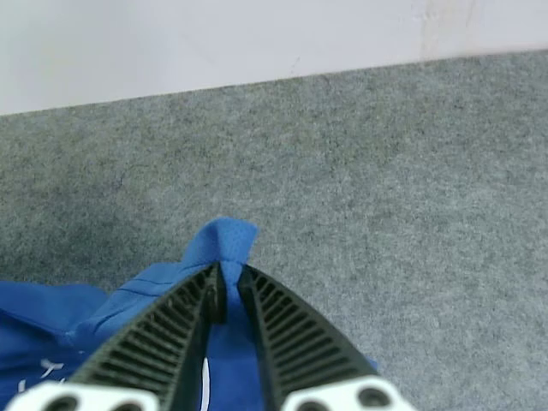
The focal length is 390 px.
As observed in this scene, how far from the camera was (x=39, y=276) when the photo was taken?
32.6cm

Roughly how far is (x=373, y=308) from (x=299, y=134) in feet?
0.56

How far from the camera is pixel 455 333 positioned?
0.963 ft

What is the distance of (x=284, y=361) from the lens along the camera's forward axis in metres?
0.09

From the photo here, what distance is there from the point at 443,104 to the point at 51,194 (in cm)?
37.8

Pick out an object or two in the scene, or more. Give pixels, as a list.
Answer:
- blue cloth (227,235)

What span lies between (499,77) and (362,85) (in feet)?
0.44

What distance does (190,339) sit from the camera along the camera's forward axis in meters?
0.10

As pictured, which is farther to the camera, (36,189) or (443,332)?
(36,189)

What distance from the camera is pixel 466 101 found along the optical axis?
373mm

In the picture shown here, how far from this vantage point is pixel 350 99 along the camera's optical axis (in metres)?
0.38

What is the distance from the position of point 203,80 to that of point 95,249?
18.6 centimetres

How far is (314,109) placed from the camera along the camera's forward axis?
1.237ft

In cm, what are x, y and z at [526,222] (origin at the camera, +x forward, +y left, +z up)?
(32.5, -20.6, -1.4)

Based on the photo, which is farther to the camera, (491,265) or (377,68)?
(377,68)

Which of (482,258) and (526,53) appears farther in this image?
(526,53)

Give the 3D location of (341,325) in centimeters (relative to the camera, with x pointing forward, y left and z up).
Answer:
(29.9, -4.7, -9.3)

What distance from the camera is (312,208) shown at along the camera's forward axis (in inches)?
13.29
